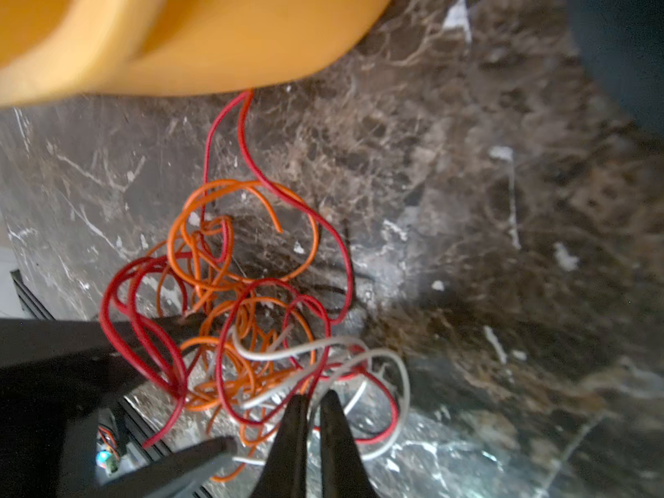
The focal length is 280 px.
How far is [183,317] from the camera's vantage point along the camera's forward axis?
0.384 feet

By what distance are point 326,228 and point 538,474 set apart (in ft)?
0.300

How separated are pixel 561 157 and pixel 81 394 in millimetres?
189

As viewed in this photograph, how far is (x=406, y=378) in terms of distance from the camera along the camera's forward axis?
0.098 metres

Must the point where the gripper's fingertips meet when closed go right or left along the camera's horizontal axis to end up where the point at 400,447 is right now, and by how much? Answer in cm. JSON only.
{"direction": "right", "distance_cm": 3.2}

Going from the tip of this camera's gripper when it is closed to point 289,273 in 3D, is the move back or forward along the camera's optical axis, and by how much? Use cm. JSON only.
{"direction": "forward", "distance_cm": 2.0}

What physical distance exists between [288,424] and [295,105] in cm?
9.3

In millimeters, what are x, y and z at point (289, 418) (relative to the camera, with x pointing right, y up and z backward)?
(-12, -45, -78)

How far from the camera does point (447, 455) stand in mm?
97

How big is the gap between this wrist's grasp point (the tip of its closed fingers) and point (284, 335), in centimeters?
3.3

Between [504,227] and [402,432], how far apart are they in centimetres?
7.7

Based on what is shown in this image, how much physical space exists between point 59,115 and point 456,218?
10.98 inches

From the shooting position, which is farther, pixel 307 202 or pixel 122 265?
pixel 122 265

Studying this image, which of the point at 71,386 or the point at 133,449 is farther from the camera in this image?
the point at 133,449

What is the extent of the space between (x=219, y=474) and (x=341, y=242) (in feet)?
0.670

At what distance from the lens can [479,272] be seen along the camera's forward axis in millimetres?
78

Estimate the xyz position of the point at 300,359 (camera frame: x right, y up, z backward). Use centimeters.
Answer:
(-1.4, -4.4, -11.9)

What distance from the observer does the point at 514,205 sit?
7.0 cm

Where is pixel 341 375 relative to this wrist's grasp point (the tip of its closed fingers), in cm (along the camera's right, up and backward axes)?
(1.0, 0.5, -1.1)

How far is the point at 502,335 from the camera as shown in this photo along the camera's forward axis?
0.260 ft

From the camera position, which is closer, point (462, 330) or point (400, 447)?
point (462, 330)

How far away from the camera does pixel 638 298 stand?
6.4cm

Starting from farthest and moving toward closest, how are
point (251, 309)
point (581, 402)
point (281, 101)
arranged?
point (251, 309) → point (281, 101) → point (581, 402)

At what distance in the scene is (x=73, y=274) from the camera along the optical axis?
0.900 feet

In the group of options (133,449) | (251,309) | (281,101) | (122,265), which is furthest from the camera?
(133,449)

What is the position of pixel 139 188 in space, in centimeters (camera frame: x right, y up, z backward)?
(-11.7, 3.5, -16.1)

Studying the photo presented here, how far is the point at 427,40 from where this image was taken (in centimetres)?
7.1
